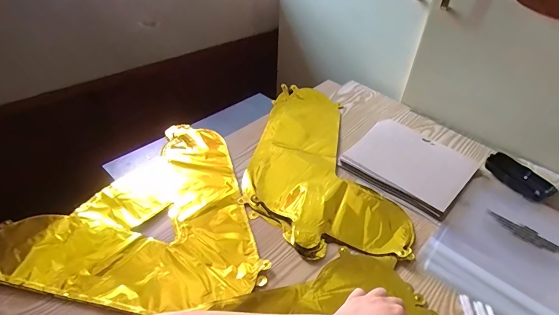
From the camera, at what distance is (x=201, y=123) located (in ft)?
2.581

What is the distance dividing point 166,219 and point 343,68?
1.100 m

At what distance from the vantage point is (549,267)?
0.488 m

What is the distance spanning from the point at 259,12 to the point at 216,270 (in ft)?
3.526

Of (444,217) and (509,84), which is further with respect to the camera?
(509,84)

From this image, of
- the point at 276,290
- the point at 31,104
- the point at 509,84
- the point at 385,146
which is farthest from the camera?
the point at 31,104

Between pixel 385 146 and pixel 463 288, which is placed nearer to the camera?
pixel 463 288

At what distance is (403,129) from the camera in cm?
71.6

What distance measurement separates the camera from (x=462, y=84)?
2.616ft

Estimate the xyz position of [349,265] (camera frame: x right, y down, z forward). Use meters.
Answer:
(0.096, 0.150, 0.474)

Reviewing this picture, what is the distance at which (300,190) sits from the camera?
574 mm

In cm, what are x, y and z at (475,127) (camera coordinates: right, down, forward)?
(47.6, -7.4, 83.0)

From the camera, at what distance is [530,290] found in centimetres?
46.7

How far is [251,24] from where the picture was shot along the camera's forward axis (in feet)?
4.270

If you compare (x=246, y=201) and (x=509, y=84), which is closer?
(x=246, y=201)

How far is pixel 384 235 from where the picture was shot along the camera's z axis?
511 millimetres

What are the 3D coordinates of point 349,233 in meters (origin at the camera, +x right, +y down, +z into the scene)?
(0.105, 0.114, 0.513)

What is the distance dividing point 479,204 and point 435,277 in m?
0.178

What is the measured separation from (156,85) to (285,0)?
1.691 ft

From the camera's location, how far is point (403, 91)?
0.838m

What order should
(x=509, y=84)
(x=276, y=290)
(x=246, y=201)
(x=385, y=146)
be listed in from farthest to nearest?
(x=509, y=84) → (x=385, y=146) → (x=246, y=201) → (x=276, y=290)

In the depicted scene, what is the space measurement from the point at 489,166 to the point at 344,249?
1.176ft

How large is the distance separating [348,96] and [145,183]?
50.6 cm
